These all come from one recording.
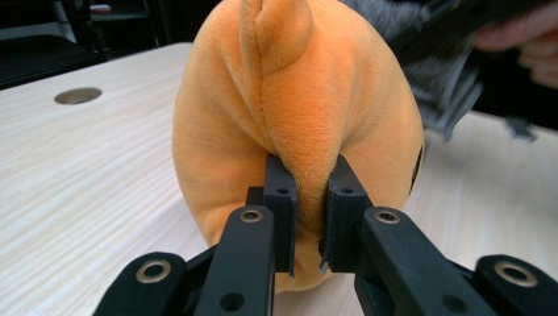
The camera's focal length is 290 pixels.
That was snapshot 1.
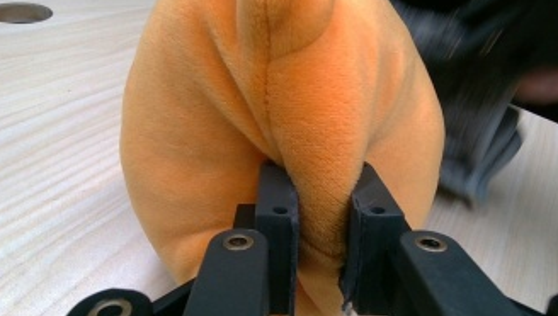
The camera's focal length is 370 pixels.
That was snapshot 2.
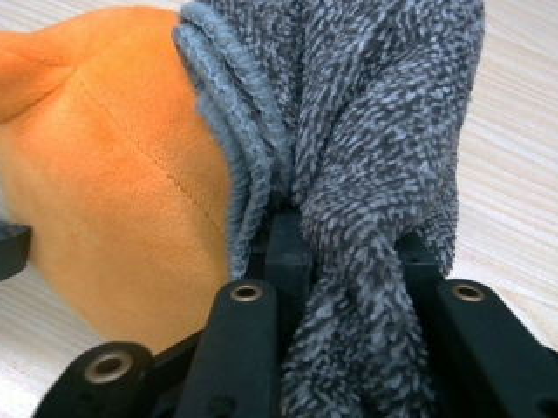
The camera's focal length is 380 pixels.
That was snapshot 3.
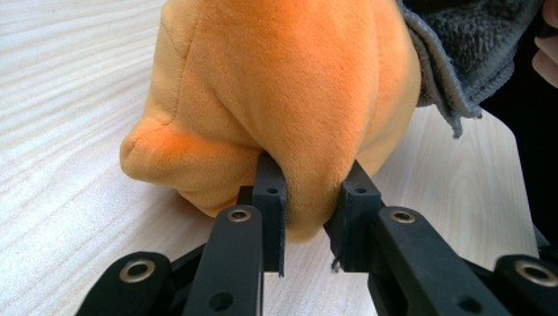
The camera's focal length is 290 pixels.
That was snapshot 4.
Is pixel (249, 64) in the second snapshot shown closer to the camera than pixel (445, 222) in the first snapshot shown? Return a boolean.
True
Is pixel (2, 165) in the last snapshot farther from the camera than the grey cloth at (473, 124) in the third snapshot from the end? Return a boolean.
False
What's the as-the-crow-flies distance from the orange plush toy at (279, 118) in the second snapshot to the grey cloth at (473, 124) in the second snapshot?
About 5.9 in
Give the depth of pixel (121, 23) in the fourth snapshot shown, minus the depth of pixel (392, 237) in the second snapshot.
5.5 in
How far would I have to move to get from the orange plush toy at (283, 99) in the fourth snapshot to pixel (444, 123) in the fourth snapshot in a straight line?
About 10.5 in
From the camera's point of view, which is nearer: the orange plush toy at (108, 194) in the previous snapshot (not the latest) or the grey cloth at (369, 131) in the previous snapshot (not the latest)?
The grey cloth
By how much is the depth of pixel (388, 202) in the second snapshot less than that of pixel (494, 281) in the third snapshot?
4.8 in
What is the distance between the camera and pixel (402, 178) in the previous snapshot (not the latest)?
About 3.0 in
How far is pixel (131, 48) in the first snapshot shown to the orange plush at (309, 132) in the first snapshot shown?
About 101.4 in
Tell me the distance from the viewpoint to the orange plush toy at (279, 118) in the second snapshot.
About 3.2 in
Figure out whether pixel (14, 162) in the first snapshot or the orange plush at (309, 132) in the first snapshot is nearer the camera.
The orange plush at (309, 132) in the first snapshot
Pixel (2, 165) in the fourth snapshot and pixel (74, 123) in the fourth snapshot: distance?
About 1.4 in
